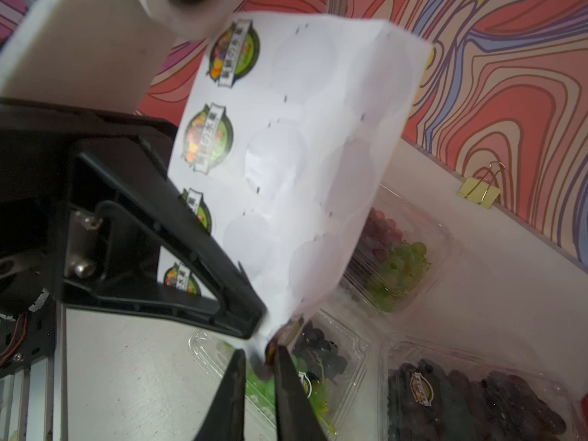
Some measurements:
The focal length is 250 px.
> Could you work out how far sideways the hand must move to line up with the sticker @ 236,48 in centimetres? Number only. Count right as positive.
-1.0
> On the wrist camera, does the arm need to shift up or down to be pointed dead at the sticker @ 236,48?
up
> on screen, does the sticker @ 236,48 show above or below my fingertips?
above
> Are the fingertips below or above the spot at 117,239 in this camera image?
below
